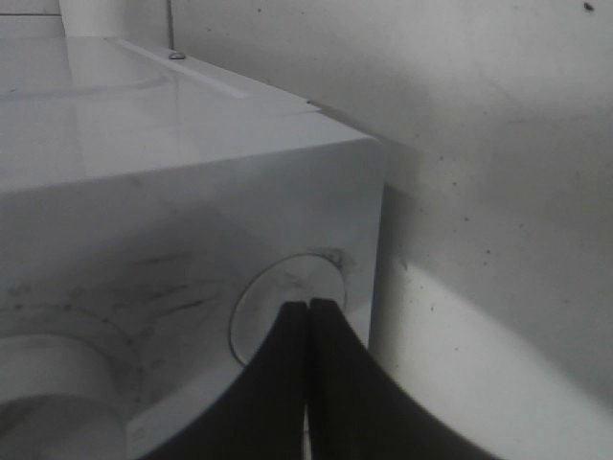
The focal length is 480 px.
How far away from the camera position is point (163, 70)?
0.206 m

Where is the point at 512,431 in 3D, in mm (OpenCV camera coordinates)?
(54, 58, 127)

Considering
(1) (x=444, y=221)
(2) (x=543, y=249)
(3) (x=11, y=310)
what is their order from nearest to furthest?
(3) (x=11, y=310) → (2) (x=543, y=249) → (1) (x=444, y=221)

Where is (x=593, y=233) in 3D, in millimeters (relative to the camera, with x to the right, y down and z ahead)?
(59, 4, 100)

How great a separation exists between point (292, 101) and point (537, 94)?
0.254 feet

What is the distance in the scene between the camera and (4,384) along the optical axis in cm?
8.1

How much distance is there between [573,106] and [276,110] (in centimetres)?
7.9

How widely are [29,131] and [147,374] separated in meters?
0.062

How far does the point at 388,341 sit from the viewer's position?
16.8 cm

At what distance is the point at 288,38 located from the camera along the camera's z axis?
0.192m

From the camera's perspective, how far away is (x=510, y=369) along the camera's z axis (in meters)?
0.124

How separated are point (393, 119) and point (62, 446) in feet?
0.380

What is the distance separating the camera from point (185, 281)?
0.106 m

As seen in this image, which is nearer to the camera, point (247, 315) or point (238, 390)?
point (238, 390)

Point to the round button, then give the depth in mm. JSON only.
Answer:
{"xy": [263, 311], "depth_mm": 121}

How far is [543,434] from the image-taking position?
119 millimetres

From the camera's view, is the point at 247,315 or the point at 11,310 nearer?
the point at 11,310

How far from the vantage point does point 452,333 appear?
0.140 m
